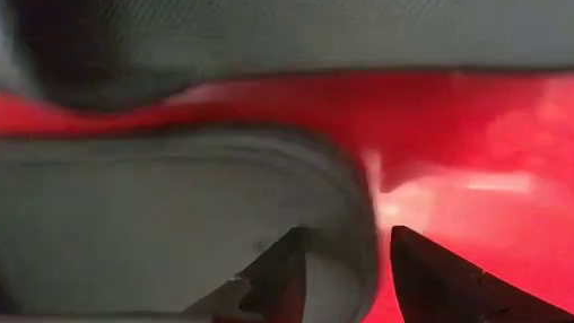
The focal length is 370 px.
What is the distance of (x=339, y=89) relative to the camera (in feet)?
0.35

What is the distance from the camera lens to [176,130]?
0.360 feet

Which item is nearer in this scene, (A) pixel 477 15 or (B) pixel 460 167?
(A) pixel 477 15

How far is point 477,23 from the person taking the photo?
0.09 meters

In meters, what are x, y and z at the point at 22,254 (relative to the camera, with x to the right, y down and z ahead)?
(-0.088, 0.031, 0.126)

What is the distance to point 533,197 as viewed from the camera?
4.43 inches

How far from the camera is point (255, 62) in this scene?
0.320 ft

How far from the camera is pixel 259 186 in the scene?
109 mm

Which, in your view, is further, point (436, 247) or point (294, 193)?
point (294, 193)

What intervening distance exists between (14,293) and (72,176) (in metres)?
0.05

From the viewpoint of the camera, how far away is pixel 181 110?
111mm

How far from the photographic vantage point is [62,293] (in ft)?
0.42

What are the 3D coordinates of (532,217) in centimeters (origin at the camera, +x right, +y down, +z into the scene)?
(8.2, 1.9, 11.5)

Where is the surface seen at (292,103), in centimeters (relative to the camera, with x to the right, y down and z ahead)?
(0.2, -1.7, 10.8)

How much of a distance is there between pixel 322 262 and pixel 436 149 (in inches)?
1.99

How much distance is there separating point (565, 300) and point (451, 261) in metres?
0.08

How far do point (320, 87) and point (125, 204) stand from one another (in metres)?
0.07

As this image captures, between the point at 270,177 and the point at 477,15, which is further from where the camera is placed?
the point at 270,177

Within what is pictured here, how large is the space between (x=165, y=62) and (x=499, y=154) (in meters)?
0.10

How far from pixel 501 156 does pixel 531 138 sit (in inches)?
0.40

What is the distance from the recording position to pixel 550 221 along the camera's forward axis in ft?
0.38
